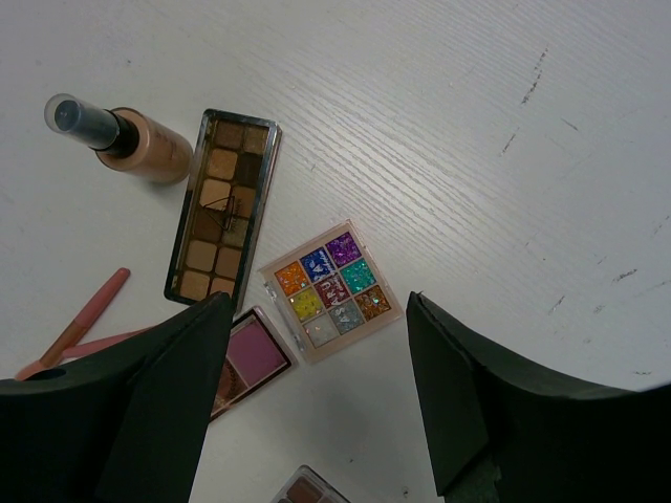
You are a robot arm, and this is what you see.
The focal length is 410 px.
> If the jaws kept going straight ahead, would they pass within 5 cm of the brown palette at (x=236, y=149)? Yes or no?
No.
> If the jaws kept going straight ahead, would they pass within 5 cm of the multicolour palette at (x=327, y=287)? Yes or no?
No.
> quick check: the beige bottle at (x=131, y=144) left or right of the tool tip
Left.
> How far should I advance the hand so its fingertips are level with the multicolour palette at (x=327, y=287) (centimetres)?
6.9 cm.
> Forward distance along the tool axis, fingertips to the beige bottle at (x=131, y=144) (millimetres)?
108 mm.
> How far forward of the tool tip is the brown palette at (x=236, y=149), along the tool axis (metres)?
0.145 m.
